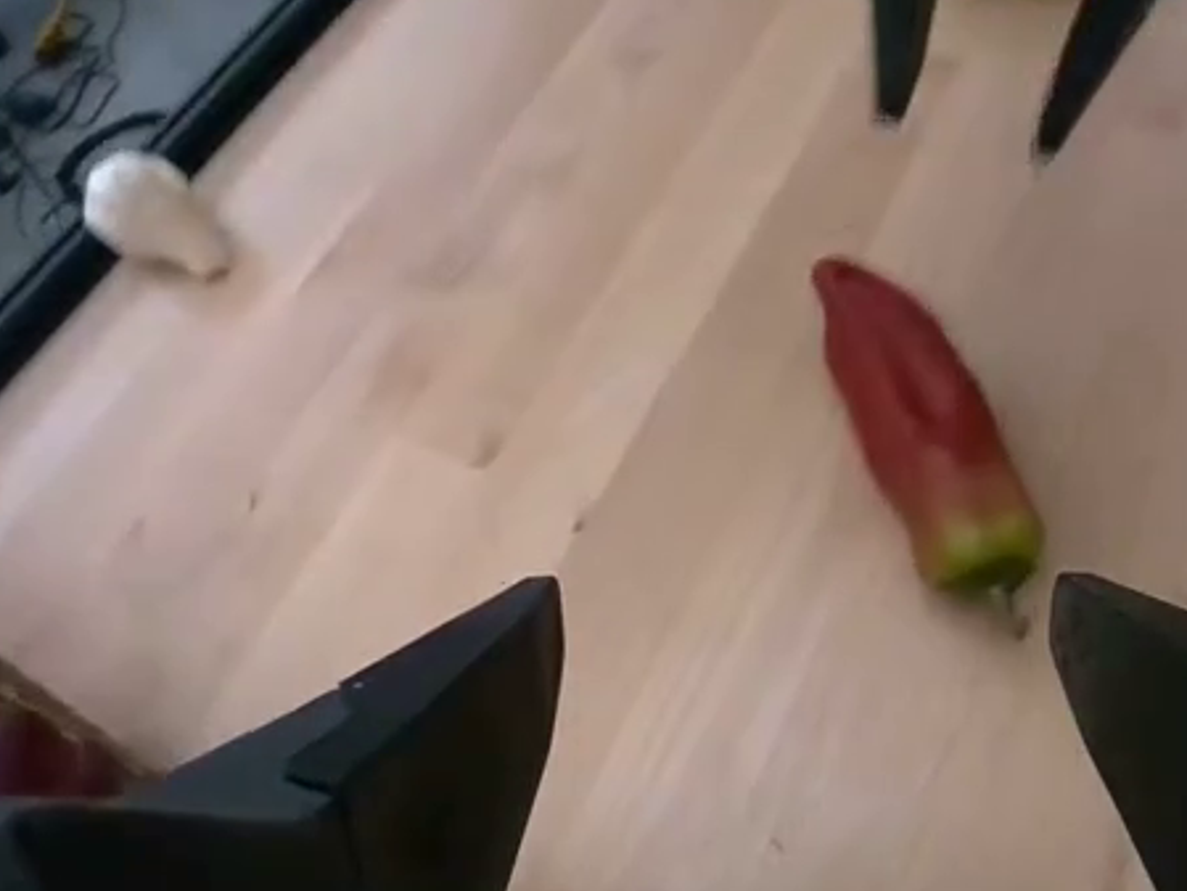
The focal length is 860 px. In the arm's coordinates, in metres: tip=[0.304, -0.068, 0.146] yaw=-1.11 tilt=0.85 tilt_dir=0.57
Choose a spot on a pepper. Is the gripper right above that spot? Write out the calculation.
Pepper: pixel (923, 426)
Where the gripper would land: (834, 799)
Offset right in the picture ≈ 0.035 m
Offset up in the picture ≈ 0.099 m
Picture right, in the arm's axes = (cos(yaw), sin(yaw)) = (cos(-1.11), sin(-1.11)) = (0.445, -0.896)
Picture up, in the arm's axes = (-sin(yaw), cos(yaw)) = (0.896, 0.445)
Move = offset right · picture right + offset up · picture up = 0.035 · (0.445, -0.896) + 0.099 · (0.896, 0.445) = (0.104, 0.013) m
Target = tip + move = (0.304, -0.068) + (0.104, 0.013) = (0.408, -0.055) m
Distance to move = √(0.104² + 0.013²) = 0.105 m
Lined up (within 0.02 m)? 0.105 ≥ 0.02, so no
